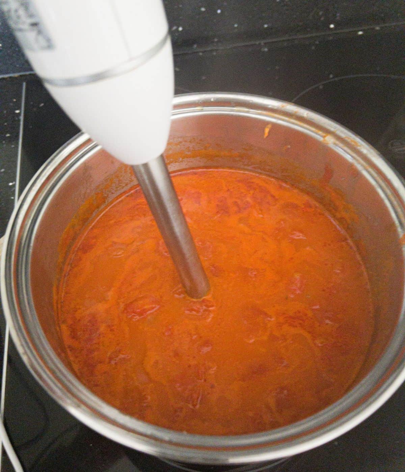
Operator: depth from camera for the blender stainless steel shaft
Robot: 438mm.
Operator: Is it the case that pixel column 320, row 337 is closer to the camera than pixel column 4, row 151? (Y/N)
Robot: Y.
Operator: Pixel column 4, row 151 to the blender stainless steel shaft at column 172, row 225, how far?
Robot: Roughly 279mm.
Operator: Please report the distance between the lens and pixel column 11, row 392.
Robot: 480mm.
